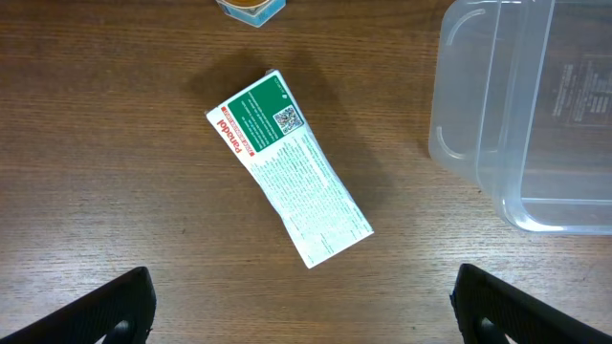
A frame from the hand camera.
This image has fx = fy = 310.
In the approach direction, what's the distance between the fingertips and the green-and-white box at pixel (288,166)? To be level with the green-and-white box at pixel (288,166), the gripper must still advance 10.3 centimetres.
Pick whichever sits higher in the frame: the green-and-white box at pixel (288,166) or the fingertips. The green-and-white box at pixel (288,166) is higher in the frame.
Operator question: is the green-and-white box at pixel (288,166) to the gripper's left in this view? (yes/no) Yes.
